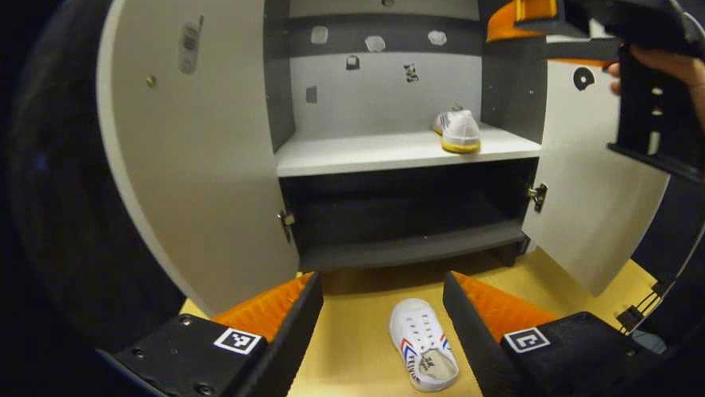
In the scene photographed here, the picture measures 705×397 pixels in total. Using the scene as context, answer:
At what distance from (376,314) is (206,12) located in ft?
1.814

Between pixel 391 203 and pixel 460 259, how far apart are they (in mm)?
230

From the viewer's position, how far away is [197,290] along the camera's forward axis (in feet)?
0.505

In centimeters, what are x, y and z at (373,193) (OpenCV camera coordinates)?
(5.3, -1.4, 64.5)

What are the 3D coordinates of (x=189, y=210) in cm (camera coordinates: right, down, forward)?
(-12.0, 1.4, 16.1)

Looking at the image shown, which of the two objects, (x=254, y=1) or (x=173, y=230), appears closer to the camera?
(x=173, y=230)

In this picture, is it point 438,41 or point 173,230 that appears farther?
point 438,41

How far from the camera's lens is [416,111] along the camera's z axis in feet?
1.763

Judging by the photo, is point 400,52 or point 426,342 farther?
point 400,52

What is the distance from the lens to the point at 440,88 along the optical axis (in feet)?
1.685

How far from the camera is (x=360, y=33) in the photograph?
43.7cm

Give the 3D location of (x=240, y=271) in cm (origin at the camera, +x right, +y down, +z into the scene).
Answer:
(-11.4, 8.7, 23.5)

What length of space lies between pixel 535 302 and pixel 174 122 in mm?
623

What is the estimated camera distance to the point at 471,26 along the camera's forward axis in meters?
0.429

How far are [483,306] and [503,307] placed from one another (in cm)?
1.0

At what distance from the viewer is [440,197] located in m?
0.621

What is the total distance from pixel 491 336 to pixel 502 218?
50.1 centimetres

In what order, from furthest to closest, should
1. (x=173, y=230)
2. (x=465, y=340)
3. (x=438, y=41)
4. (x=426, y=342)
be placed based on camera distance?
(x=438, y=41)
(x=426, y=342)
(x=173, y=230)
(x=465, y=340)

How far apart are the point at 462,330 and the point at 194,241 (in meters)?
0.184

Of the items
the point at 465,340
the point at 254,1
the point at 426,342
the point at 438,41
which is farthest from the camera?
the point at 438,41

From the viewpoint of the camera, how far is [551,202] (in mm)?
354

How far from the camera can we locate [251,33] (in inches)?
9.27

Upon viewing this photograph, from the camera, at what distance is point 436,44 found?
457 mm
